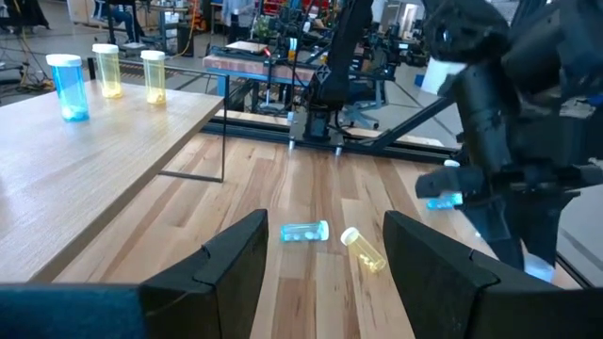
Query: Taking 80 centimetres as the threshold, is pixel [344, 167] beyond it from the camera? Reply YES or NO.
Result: NO.
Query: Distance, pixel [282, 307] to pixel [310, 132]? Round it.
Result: Close to 45 centimetres.
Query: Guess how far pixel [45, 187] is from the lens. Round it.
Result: The depth is 21 centimetres.
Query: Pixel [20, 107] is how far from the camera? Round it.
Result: I'd say 32 centimetres.
